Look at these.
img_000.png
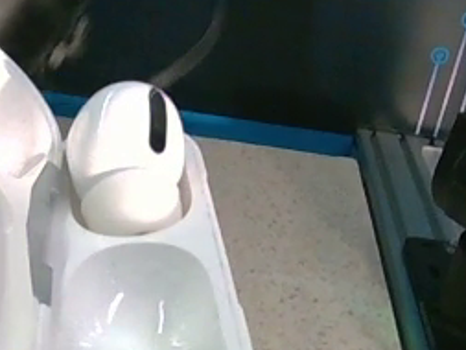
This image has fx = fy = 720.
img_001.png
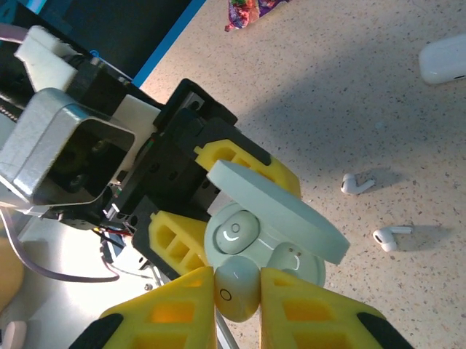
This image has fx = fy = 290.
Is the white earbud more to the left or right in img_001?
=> Right.
